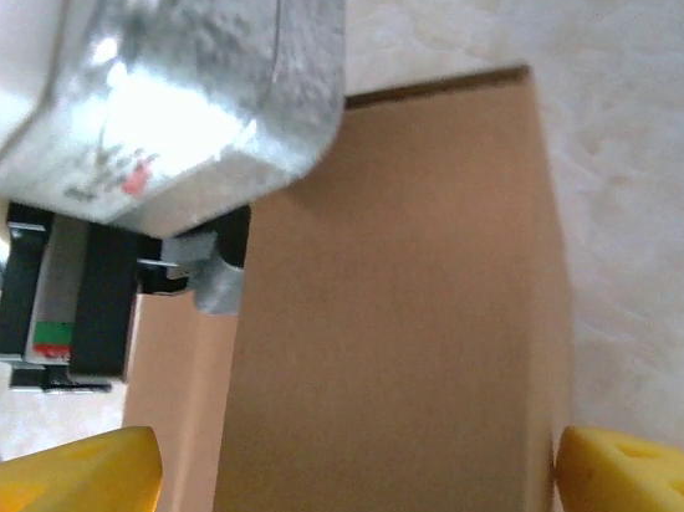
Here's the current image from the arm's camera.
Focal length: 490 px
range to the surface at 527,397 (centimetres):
6.9
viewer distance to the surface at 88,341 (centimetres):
9.1
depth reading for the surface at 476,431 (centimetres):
6.9
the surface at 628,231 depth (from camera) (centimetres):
19.7
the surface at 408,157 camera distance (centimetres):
8.3
